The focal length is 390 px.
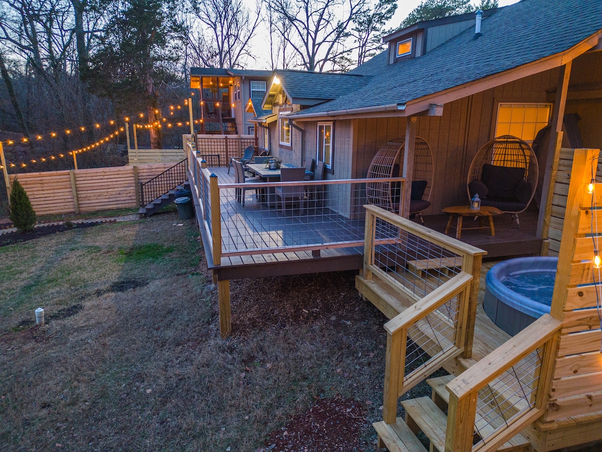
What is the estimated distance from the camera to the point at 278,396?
4105 millimetres

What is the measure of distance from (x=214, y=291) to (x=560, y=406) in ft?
17.2

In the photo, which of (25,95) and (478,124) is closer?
(478,124)

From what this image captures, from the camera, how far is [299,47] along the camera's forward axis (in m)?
26.5

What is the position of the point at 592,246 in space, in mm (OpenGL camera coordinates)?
(1760, -123, -2381)

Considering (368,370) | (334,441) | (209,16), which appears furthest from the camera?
(209,16)

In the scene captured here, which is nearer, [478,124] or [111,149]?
[478,124]

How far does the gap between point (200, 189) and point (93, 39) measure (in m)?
17.3

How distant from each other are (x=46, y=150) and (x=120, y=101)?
15.5 feet

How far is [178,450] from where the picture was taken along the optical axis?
3.52 meters

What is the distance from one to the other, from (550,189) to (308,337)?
378cm

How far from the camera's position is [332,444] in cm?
347

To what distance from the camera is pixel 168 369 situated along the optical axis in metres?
4.67

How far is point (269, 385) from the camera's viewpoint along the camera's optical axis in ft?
14.0

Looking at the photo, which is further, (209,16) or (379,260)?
(209,16)

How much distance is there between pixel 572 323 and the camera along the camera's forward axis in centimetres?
247

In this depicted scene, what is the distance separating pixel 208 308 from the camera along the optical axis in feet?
20.3

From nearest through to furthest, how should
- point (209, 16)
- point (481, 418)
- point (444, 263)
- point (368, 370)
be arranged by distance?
point (481, 418)
point (368, 370)
point (444, 263)
point (209, 16)

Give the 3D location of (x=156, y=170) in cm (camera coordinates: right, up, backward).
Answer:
(-573, 221, -1559)

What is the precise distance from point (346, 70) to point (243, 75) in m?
10.1

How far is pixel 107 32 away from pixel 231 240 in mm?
18886

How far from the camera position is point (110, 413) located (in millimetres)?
4055

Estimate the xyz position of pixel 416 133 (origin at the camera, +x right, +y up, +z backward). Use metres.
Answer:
(2.00, 1.59, -6.81)
